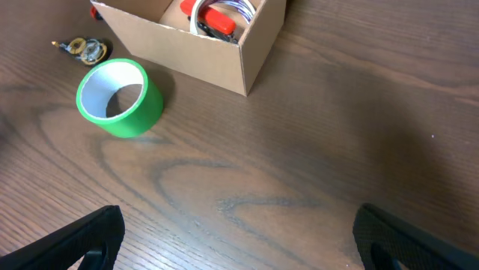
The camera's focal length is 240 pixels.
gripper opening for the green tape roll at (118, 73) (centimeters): 9.9
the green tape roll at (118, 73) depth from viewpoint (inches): 12.6
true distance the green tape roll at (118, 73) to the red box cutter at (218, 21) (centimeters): 14.9
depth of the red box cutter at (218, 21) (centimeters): 31.7
